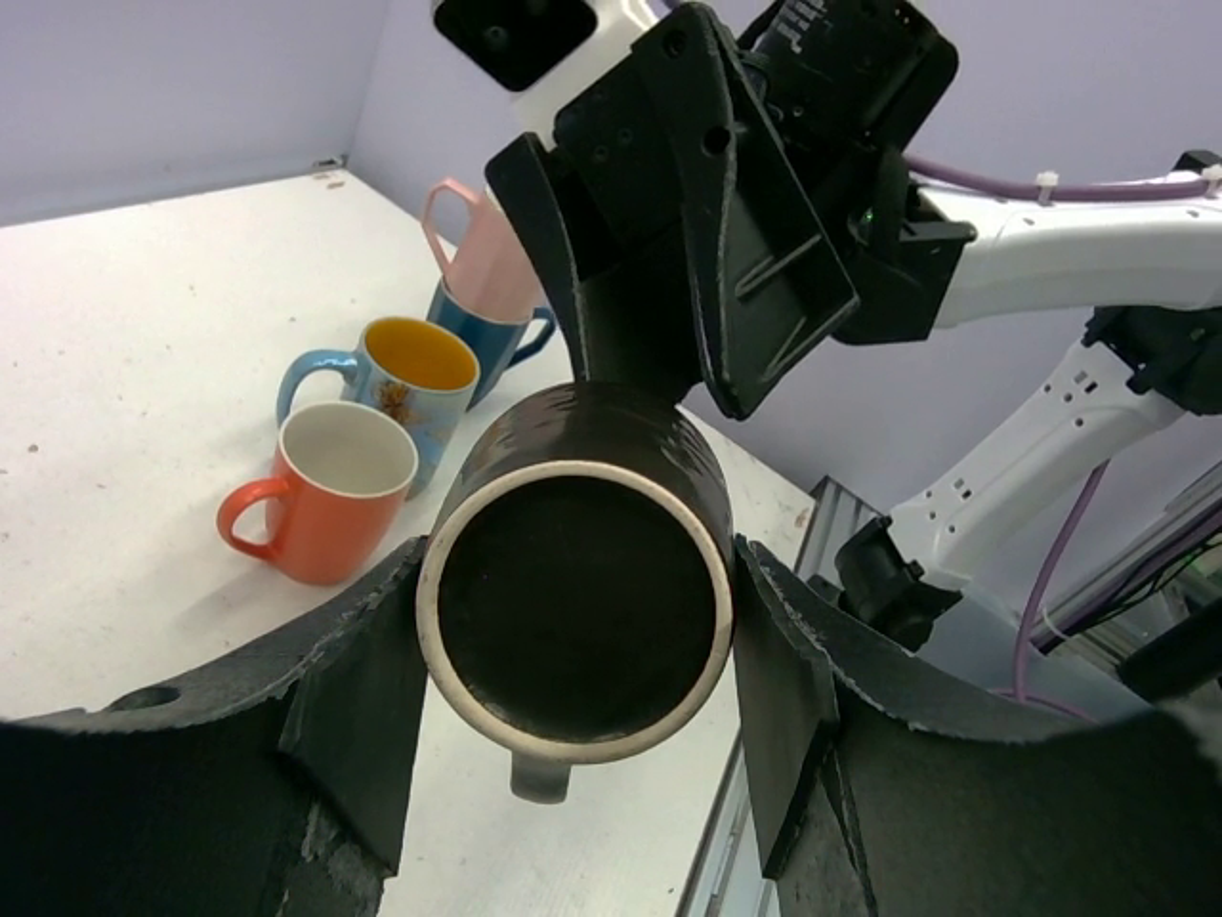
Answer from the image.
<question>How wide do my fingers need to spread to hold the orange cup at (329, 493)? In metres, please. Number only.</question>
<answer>0.08</answer>
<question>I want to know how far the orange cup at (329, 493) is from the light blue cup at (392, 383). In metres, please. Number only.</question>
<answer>0.10</answer>
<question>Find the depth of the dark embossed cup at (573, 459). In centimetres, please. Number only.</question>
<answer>11</answer>
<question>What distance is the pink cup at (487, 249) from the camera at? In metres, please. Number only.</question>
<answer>0.57</answer>
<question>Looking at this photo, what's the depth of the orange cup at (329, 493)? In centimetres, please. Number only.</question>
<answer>42</answer>
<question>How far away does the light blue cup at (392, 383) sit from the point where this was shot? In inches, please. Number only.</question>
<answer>19</answer>
